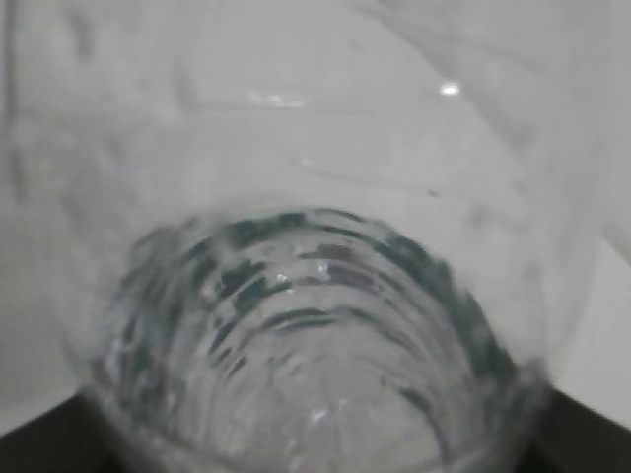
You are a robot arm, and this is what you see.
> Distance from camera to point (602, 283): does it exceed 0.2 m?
yes
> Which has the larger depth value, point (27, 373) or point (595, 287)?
point (595, 287)
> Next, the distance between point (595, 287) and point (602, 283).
0.012 m
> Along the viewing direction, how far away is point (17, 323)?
0.179 m
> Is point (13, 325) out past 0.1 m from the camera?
yes
